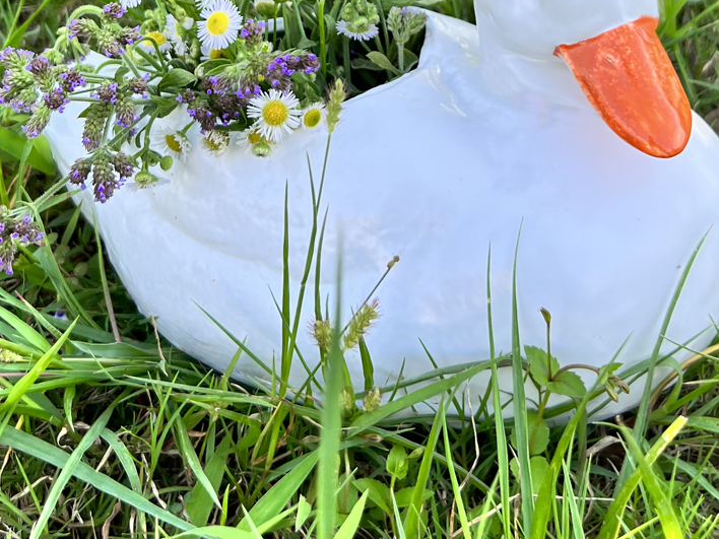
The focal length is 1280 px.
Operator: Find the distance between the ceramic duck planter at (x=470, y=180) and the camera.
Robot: 47.4 centimetres or so.
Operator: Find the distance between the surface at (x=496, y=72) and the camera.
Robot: 48.0 centimetres or so.
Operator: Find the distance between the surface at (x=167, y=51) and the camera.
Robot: 50.6 centimetres or so.
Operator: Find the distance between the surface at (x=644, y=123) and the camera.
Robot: 44.0 centimetres or so.
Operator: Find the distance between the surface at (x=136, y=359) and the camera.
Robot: 52.5 centimetres or so.
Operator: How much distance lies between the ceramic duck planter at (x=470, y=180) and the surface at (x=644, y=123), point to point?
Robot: Roughly 7.0 centimetres in a straight line.
